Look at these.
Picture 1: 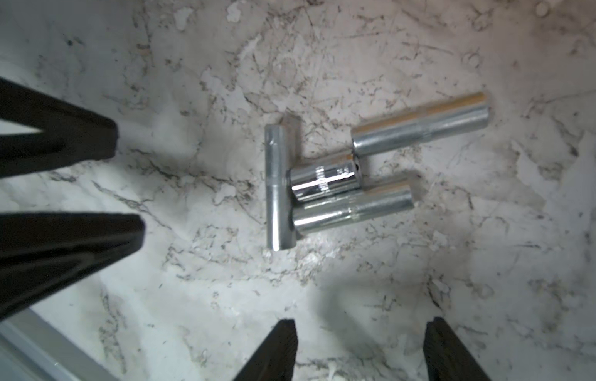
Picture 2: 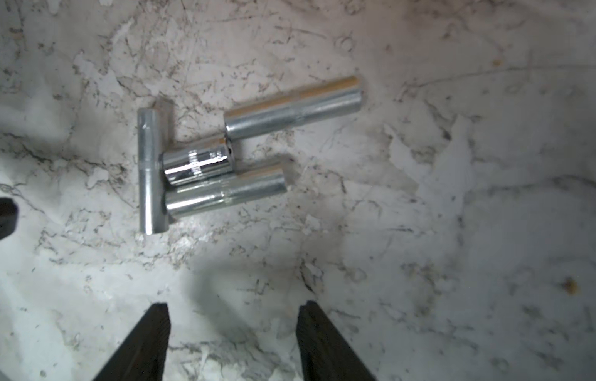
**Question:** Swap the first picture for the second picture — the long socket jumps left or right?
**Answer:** left

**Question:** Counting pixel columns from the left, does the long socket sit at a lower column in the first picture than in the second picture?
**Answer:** no

